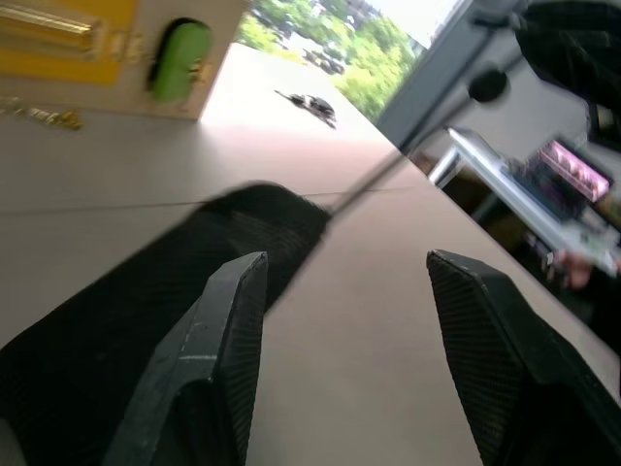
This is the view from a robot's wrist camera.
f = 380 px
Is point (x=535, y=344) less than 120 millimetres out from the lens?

Yes

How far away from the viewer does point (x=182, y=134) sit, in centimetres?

From where the picture was taken, point (x=182, y=134) is about 34.5 centimetres away.

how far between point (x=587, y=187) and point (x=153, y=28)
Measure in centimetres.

The 3D distance between point (x=587, y=187) and point (x=153, y=28) comes to 131.5 centimetres.

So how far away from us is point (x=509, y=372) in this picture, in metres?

Measured from the camera, point (x=509, y=372) is 0.063 metres away.

